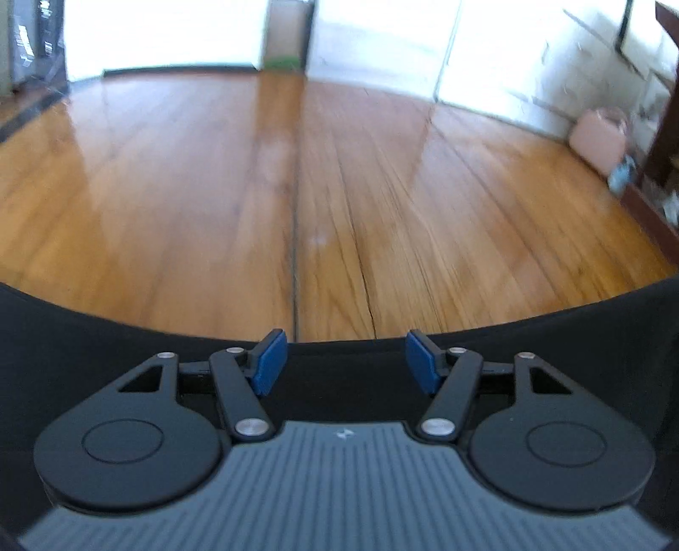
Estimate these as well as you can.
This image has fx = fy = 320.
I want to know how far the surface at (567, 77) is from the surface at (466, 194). 108.9 centimetres
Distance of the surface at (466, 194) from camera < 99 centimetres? yes
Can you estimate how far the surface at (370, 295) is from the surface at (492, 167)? 48.5 centimetres
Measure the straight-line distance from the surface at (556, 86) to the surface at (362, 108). 93.4 centimetres
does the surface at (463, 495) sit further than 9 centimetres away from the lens no
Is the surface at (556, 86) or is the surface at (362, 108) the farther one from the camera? the surface at (556, 86)
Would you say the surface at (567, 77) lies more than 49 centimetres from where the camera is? yes
